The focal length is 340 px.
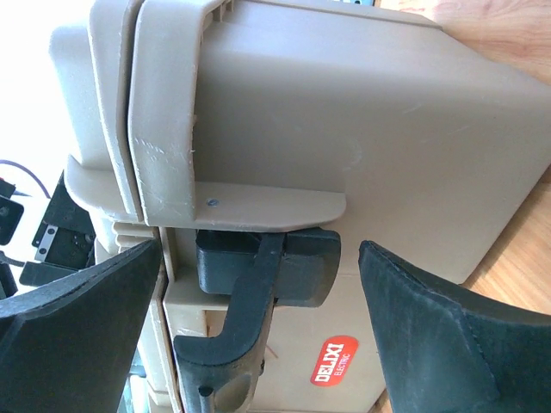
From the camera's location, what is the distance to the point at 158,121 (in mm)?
105

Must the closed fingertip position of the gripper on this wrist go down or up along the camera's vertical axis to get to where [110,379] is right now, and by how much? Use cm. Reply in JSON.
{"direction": "down", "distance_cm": 3.7}

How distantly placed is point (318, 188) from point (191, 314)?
0.088 meters

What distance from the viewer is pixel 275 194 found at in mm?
140

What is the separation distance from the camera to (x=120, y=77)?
104 mm

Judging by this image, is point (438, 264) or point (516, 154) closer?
point (516, 154)

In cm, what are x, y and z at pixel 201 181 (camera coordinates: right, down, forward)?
(-3.0, -1.0, 13.9)

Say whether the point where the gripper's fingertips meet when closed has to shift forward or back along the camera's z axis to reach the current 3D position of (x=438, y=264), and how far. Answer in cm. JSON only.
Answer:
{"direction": "forward", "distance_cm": 3.1}

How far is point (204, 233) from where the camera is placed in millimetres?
141

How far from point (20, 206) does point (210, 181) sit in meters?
0.280

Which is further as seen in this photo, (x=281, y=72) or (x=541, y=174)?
(x=541, y=174)

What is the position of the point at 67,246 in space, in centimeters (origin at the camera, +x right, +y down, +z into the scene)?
(-20.9, 4.3, 33.7)

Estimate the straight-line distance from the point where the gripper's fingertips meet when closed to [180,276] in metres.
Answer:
0.048

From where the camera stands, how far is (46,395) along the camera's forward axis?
0.254ft

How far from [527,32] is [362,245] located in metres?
0.143

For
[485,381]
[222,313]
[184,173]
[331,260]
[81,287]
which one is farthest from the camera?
[222,313]

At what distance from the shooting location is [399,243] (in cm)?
16.9

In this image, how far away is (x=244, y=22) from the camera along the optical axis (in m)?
0.158

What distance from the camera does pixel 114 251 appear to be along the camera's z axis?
0.166m

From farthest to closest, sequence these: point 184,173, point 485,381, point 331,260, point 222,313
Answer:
1. point 222,313
2. point 331,260
3. point 184,173
4. point 485,381

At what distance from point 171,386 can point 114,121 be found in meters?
0.188

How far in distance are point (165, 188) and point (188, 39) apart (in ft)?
0.162

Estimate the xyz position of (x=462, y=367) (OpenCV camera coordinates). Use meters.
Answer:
(0.039, 0.034, 0.069)

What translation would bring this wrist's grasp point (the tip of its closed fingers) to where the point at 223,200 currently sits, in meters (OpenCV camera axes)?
(-0.013, -0.021, -0.015)

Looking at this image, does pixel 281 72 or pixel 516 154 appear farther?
pixel 516 154

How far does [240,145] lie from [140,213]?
0.046 m

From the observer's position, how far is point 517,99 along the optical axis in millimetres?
131
